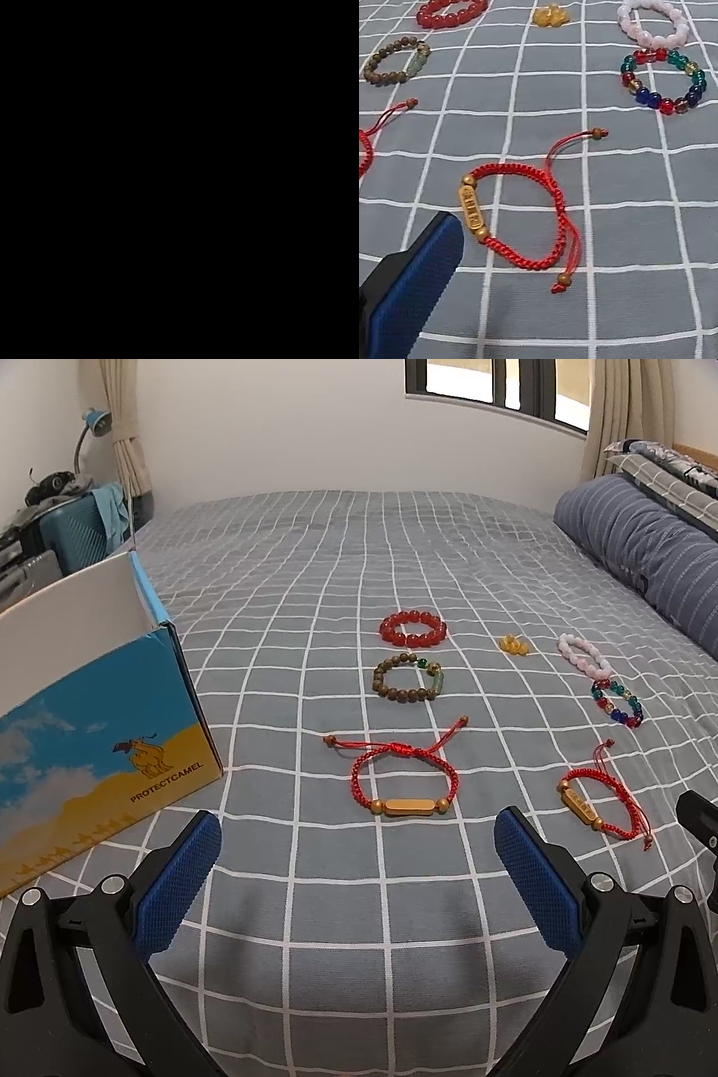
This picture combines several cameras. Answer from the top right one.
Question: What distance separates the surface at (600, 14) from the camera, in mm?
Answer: About 310 mm

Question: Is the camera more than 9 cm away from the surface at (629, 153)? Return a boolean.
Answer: True

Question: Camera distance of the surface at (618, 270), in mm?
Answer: About 175 mm

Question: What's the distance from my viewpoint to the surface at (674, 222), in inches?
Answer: About 7.4 in

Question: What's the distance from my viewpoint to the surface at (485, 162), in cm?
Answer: About 22.5 cm

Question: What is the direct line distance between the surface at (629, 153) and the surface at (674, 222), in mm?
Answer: About 52 mm

